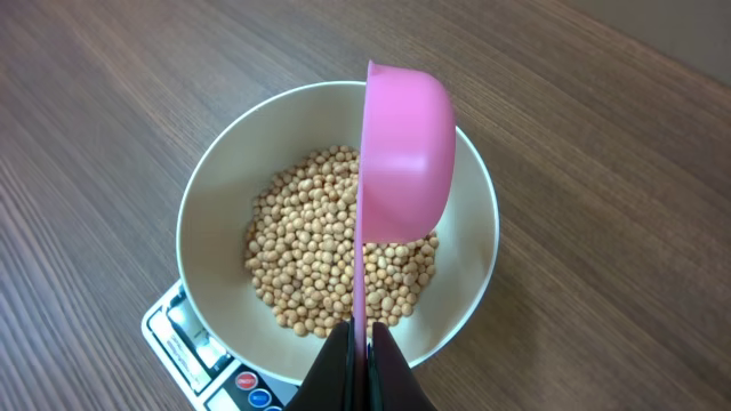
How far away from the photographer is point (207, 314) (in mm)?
180

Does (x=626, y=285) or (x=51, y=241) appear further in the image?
(x=51, y=241)

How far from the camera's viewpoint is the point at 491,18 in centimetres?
37.2

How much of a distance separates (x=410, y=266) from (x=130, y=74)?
34.9 centimetres

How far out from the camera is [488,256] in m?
0.180

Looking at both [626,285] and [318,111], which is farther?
[626,285]

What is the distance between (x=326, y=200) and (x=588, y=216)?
0.678 feet

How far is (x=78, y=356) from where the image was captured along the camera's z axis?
0.274m

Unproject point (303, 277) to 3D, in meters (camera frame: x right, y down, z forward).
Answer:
(-0.036, 0.045, 0.228)

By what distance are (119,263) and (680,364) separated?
0.418m

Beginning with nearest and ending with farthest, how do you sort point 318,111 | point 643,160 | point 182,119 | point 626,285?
point 318,111, point 626,285, point 643,160, point 182,119

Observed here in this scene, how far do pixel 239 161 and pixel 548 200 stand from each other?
236mm

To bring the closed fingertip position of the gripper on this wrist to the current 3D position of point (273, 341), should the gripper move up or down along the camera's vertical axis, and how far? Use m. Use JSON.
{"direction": "down", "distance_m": 0.039}

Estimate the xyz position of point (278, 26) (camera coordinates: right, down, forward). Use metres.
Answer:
(-0.088, -0.187, 0.388)

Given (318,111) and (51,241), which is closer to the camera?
(318,111)

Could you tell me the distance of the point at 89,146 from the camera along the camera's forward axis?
0.346m

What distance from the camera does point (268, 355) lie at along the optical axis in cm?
18.1

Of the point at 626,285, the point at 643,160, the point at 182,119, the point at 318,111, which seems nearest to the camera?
the point at 318,111

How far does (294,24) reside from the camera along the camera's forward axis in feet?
1.272

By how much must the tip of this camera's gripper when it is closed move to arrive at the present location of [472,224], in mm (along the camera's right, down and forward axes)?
(62, -24, 112)

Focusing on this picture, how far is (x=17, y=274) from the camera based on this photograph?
30.2 centimetres

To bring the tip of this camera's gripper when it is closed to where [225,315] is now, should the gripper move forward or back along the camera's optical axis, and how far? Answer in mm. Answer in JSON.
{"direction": "forward", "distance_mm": 98}

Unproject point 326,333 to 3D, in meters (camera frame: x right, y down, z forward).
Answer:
(-0.021, 0.077, 0.221)

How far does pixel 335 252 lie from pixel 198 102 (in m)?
0.230

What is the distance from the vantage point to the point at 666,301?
0.260 metres

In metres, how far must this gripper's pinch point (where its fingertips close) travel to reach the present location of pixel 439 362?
0.185

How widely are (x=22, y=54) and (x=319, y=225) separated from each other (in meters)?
0.418
